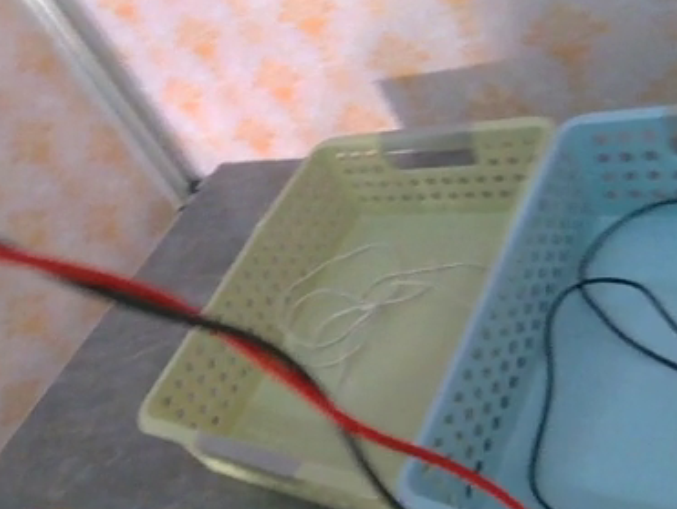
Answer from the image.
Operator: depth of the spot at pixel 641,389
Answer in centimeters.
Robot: That's 42.0 centimeters.
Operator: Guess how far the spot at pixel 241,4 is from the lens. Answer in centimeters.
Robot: About 66.3 centimeters.
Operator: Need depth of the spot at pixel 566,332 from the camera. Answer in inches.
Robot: Roughly 18.4 inches.
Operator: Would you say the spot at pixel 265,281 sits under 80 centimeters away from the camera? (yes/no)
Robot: yes
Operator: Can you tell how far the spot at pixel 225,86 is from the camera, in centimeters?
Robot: Somewhere near 75.9 centimeters.
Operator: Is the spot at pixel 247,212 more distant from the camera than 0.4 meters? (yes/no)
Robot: yes
